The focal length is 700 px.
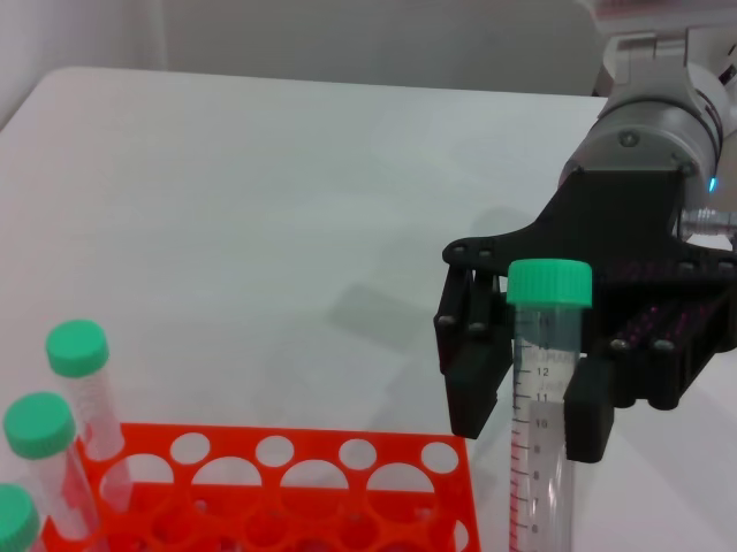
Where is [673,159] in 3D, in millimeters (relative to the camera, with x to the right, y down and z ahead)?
(131, -51, 298)

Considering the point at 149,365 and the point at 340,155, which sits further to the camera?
the point at 340,155

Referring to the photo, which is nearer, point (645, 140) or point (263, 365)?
point (645, 140)

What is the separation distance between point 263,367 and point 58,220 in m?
0.212

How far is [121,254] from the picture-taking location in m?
0.494

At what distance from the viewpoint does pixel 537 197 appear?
0.585 m

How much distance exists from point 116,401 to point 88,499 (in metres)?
0.125

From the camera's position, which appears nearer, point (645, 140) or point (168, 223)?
point (645, 140)

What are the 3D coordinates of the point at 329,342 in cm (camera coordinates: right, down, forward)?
(-2.0, 4.0, 44.3)

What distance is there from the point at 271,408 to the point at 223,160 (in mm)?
271

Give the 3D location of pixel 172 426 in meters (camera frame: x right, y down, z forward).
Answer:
(-0.085, 0.066, 0.318)

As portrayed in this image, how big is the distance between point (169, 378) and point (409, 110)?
1.275 feet

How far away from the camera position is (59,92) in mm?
666

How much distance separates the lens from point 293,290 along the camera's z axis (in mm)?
478

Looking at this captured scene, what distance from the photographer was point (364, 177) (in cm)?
59.1

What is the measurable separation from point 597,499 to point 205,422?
0.213 meters

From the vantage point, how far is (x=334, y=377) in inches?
16.57

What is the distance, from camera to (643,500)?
1.220ft

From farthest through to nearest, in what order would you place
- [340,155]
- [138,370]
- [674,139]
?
[340,155] > [138,370] > [674,139]

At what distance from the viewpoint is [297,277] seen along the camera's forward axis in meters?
0.487

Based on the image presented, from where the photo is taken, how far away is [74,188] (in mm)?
551

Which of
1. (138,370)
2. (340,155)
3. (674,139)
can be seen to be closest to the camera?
(674,139)

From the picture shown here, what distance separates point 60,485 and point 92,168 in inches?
14.58
